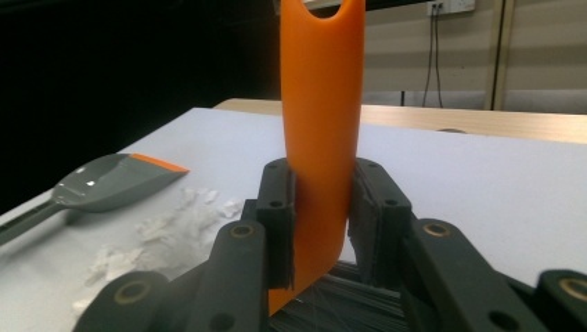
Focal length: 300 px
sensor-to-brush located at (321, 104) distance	7.7cm
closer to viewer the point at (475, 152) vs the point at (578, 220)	the point at (578, 220)
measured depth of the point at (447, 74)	132.6cm
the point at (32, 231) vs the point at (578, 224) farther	the point at (32, 231)
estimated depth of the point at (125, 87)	110.6cm
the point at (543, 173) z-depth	27.4cm
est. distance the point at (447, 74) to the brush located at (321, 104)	147.4cm
